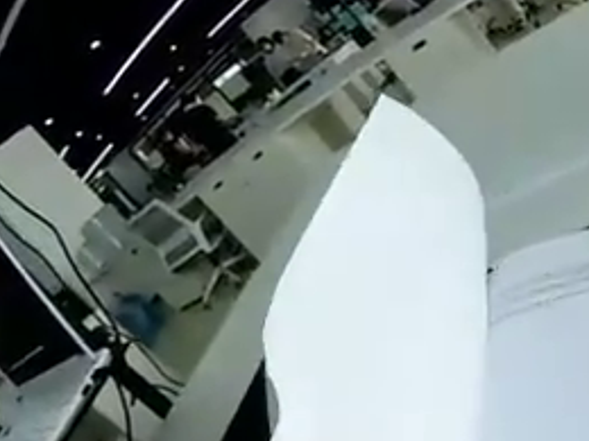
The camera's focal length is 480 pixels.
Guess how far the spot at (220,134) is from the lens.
The camera is 5.067 m from the spot at (220,134).
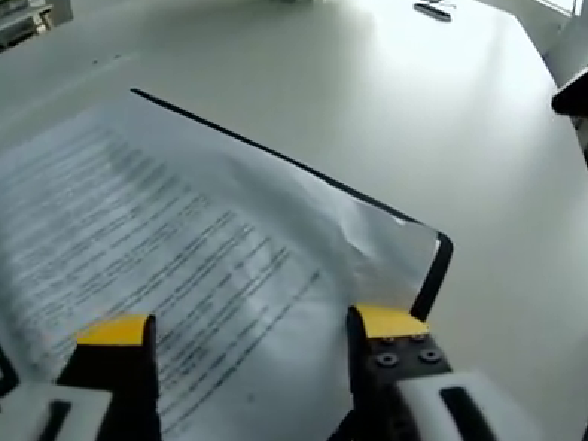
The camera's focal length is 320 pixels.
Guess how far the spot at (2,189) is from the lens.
The camera is 0.154 m from the spot at (2,189).
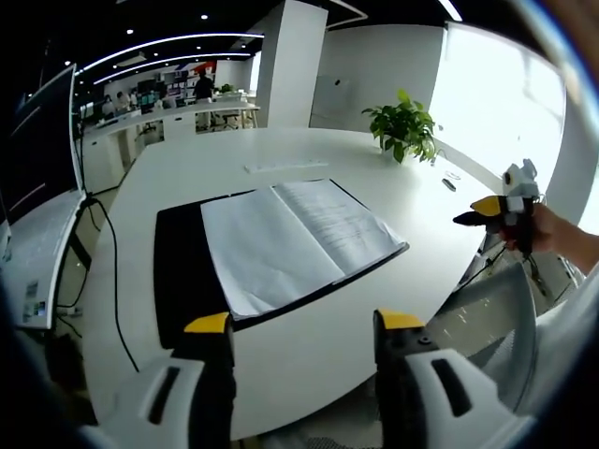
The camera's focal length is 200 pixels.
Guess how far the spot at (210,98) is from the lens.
The camera is 3.351 m from the spot at (210,98).
